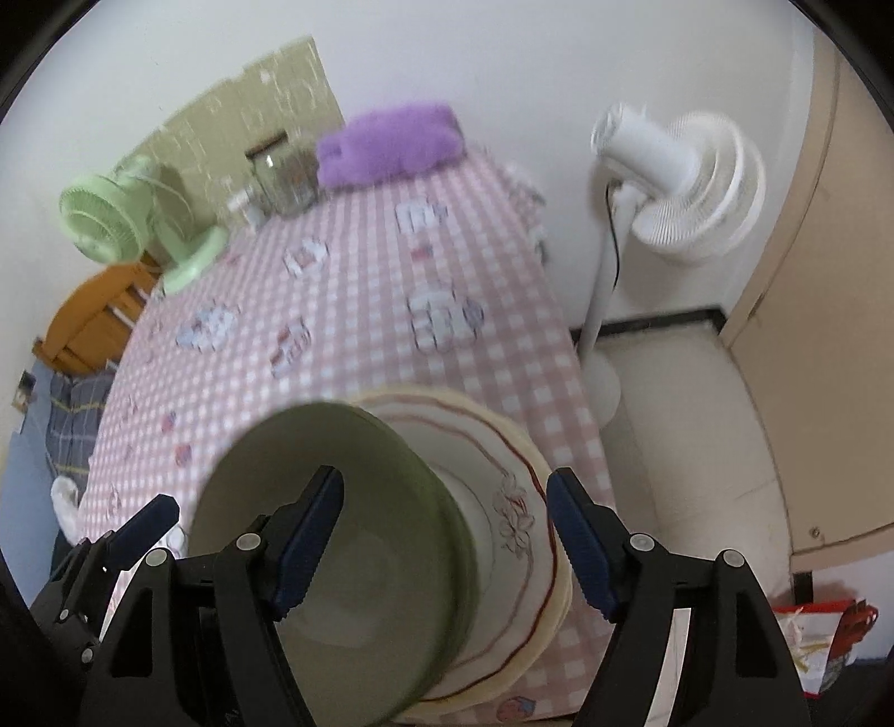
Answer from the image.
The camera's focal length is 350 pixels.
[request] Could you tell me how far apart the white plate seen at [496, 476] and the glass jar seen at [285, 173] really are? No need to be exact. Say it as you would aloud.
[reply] fifty centimetres
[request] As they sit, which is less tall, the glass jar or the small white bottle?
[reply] the small white bottle
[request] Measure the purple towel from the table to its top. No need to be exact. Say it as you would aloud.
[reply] nine centimetres
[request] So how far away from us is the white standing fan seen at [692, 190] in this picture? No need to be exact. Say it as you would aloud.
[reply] thirty-three centimetres
